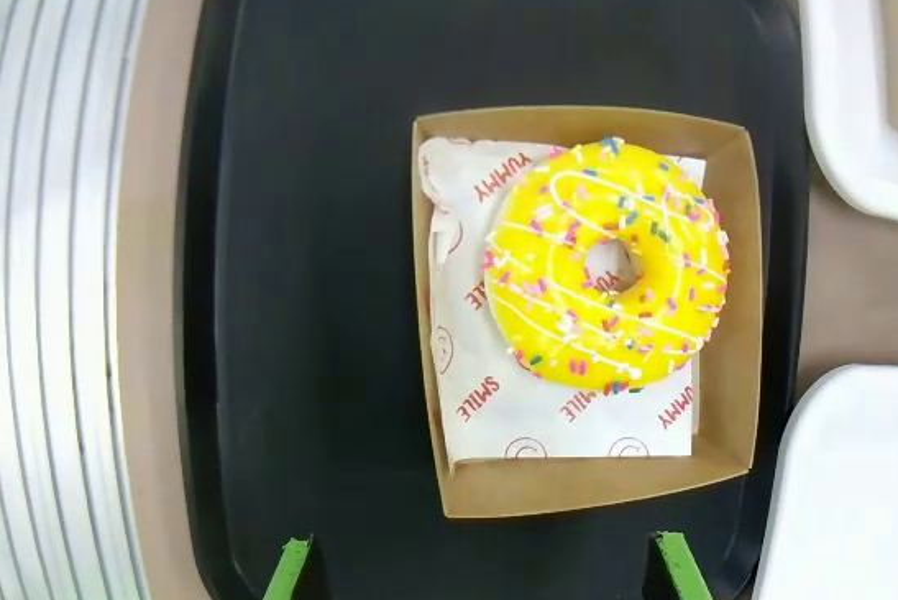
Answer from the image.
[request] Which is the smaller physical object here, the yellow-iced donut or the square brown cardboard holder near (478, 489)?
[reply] the yellow-iced donut
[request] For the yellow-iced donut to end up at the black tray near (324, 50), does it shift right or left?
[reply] left
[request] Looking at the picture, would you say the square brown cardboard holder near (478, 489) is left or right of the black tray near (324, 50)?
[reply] right
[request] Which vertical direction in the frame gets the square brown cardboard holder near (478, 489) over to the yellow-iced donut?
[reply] up
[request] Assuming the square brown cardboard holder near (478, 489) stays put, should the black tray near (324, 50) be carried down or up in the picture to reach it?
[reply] down
